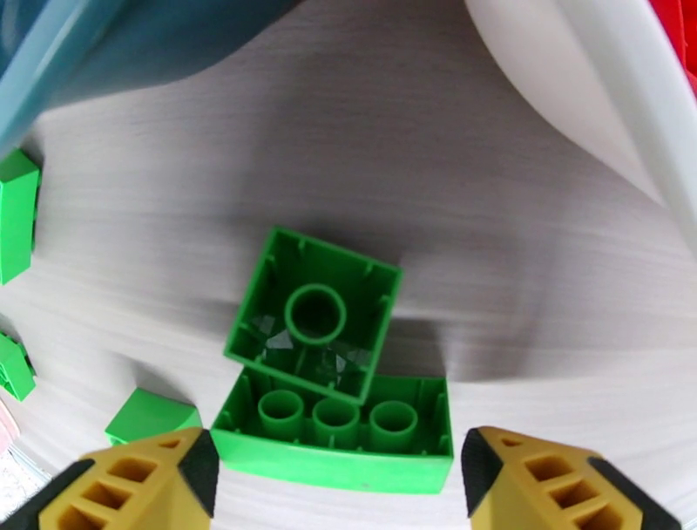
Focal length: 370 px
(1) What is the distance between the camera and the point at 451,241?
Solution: Along the camera's viewing axis, the point at 451,241 is 88 mm out.
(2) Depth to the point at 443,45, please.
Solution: From the lens, the point at 443,45 is about 69 mm away.
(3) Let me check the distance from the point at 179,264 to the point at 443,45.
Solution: The actual distance between the point at 179,264 and the point at 443,45 is close to 93 mm.
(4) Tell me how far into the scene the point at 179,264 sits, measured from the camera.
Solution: Judging by eye, the point at 179,264 is 102 mm from the camera.
